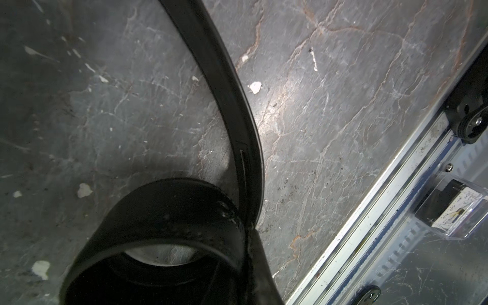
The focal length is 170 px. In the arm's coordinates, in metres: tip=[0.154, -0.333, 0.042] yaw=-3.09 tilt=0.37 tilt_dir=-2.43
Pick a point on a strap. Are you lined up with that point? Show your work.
Strap: pixel (187, 12)
Spot straight below the gripper: (231, 211)
Gap right in the image ≈ -0.021 m
Gap up in the image ≈ 0.111 m
Image right, in the arm's axes = (cos(yaw), sin(yaw)) = (cos(-3.09), sin(-3.09)) = (-0.999, -0.052)
Image up, in the arm's axes = (-sin(yaw), cos(yaw)) = (0.052, -0.999)
Move = gap right * image right + gap up * image up = -0.021 * (-0.999, -0.052) + 0.111 * (0.052, -0.999) = (0.027, -0.110) m
New position = tip + move = (0.154, -0.333) + (0.027, -0.110) = (0.181, -0.443) m
Distance to move = sqrt(0.027^2 + (-0.110)^2) = 0.113 m
Lined up (within 0.02 m)? 0.113 >= 0.02, so no
